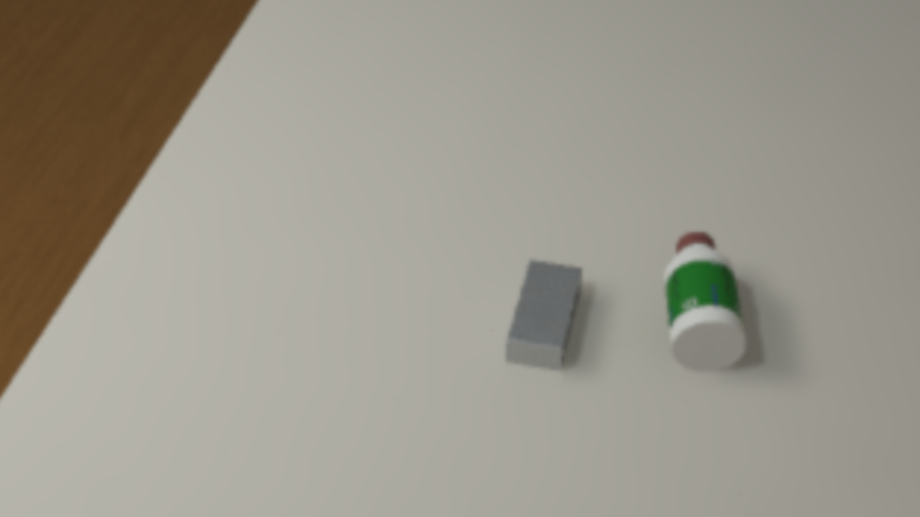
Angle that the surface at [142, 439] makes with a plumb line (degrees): 90
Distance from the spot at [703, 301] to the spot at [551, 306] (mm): 112
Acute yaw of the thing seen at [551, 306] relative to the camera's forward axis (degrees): 14
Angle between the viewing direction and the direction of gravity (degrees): 47
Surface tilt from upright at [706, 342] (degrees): 0
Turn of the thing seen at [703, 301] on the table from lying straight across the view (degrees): 88
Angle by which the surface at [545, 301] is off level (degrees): 0
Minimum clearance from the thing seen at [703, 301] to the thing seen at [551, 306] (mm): 62
